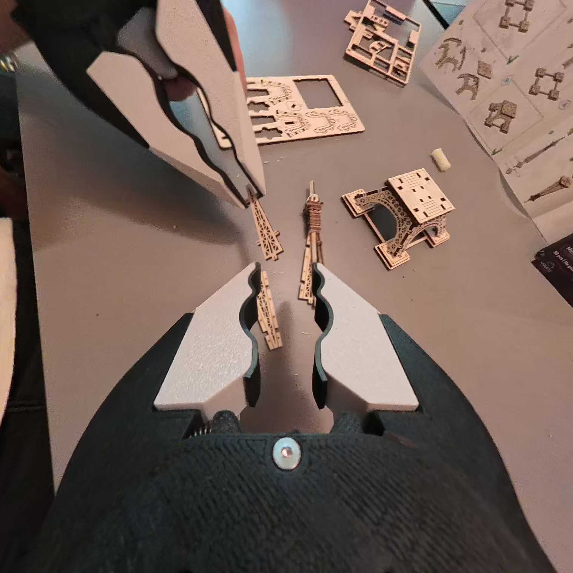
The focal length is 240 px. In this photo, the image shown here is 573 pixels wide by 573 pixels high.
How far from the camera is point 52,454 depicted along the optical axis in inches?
5.13

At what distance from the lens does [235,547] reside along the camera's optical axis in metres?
0.038

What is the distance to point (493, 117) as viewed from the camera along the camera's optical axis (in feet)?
0.974

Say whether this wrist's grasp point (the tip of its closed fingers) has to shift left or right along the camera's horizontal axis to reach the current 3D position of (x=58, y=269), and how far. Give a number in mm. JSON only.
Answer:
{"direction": "left", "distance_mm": 153}

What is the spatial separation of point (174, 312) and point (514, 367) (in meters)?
0.285

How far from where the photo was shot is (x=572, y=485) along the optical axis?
0.184 meters

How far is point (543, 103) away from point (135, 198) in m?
0.429

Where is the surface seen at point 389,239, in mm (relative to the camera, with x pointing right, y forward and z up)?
(96, 223, 43)

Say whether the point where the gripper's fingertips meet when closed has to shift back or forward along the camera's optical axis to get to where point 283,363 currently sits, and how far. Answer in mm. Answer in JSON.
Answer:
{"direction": "forward", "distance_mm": 19}

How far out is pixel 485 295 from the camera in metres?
0.230

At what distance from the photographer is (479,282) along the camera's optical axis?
23.4 cm

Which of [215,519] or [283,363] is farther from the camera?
[283,363]

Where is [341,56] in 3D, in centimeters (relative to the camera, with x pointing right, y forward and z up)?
(7.1, 31.3, 29.9)

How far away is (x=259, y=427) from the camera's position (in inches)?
6.11

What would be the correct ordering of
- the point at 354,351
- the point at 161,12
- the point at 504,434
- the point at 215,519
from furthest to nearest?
the point at 504,434 → the point at 161,12 → the point at 354,351 → the point at 215,519

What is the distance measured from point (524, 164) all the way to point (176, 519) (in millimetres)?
421

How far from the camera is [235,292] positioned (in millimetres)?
105

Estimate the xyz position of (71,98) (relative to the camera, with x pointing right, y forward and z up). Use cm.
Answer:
(-18.6, 20.7, 16.2)

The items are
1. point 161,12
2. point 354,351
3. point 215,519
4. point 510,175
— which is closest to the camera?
point 215,519

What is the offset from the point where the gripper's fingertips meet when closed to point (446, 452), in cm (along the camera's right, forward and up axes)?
(3.6, -9.9, -5.1)

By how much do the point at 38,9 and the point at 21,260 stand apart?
0.181 metres

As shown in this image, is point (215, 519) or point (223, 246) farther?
point (223, 246)

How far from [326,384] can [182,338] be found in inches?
1.95

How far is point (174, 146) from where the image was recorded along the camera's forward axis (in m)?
0.141

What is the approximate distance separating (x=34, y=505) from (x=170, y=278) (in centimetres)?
16.9

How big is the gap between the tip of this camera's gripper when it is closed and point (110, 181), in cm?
15.9

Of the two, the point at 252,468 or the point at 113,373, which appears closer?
the point at 252,468
